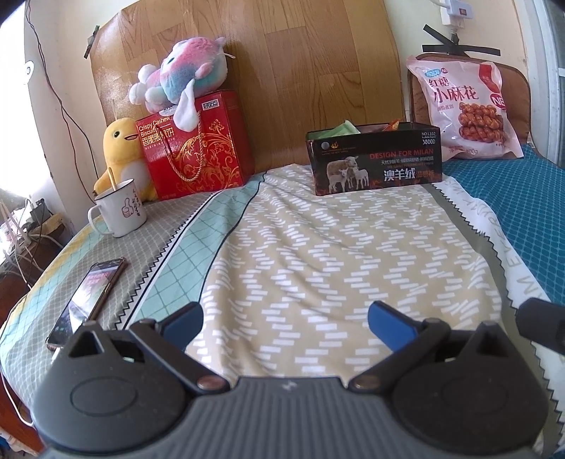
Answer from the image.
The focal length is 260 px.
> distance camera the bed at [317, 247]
It's about 27.0 centimetres away.
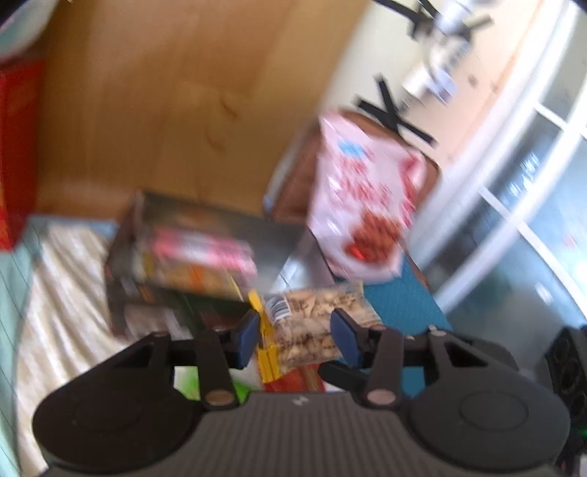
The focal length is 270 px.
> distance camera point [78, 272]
It's about 21.7 centimetres away.
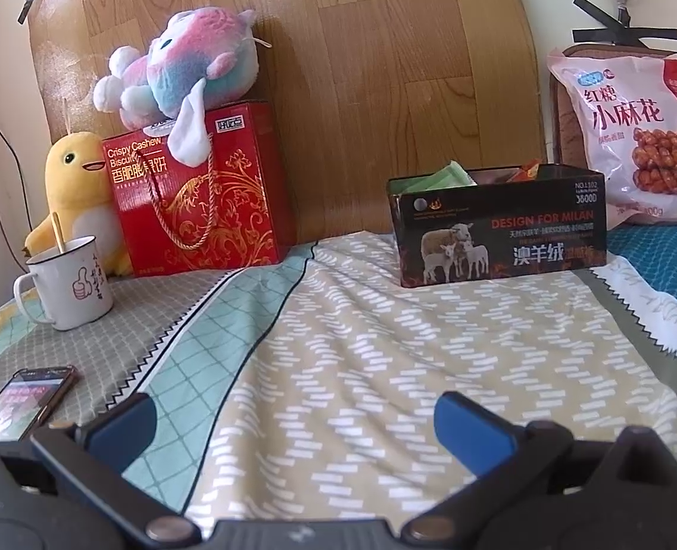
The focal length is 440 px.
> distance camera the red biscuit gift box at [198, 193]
It's about 51.5 centimetres away.
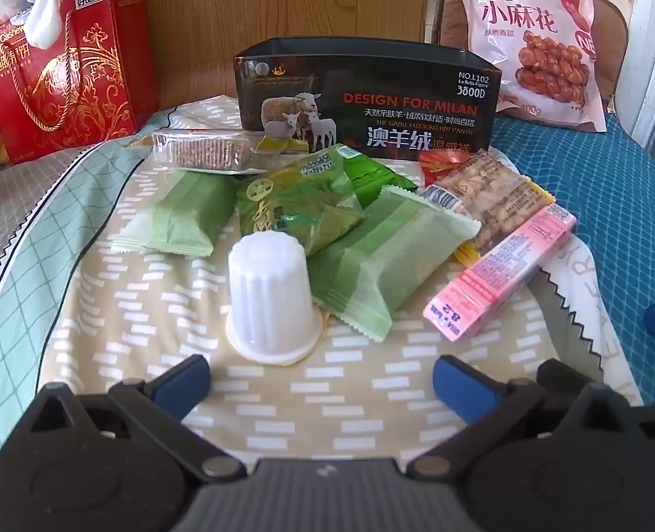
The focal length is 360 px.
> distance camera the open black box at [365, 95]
It's about 24.3 centimetres away.
